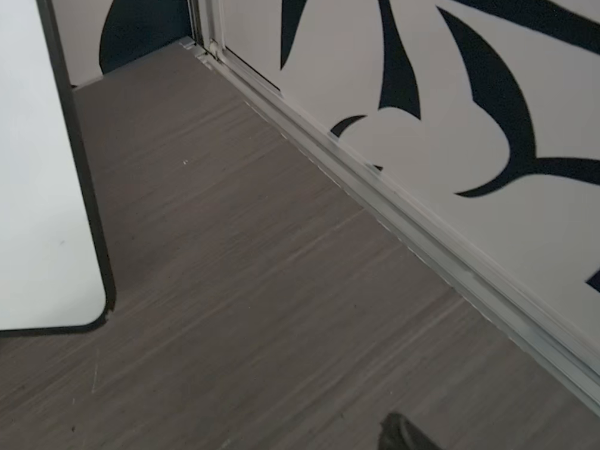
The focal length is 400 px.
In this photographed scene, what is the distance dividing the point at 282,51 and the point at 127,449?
389mm

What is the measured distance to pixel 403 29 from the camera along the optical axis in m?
0.347

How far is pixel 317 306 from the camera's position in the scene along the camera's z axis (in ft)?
0.989

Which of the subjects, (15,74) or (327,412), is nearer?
(15,74)

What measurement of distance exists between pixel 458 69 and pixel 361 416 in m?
0.247

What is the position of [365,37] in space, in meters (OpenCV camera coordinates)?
(0.054, -0.155, 0.369)

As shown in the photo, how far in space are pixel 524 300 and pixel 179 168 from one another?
0.290m

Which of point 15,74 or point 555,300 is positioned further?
point 555,300

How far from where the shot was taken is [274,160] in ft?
1.278

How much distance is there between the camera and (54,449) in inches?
9.17

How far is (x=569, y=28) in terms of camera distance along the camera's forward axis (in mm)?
284

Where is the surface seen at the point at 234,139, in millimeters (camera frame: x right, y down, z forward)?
(-70, -83, 407)

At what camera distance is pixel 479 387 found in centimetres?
28.0

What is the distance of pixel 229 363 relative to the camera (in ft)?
0.890

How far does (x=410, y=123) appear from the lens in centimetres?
38.4

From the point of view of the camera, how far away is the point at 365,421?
10.23 inches

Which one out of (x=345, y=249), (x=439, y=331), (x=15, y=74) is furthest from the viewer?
(x=345, y=249)

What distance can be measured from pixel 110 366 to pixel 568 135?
345 millimetres

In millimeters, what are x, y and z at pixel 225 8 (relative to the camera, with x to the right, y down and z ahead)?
(-95, -257, 489)

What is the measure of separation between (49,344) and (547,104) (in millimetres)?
385

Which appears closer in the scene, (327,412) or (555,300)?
(327,412)

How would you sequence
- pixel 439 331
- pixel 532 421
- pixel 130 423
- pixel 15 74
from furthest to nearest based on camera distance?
pixel 439 331
pixel 532 421
pixel 130 423
pixel 15 74

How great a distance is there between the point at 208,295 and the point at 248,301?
30 millimetres
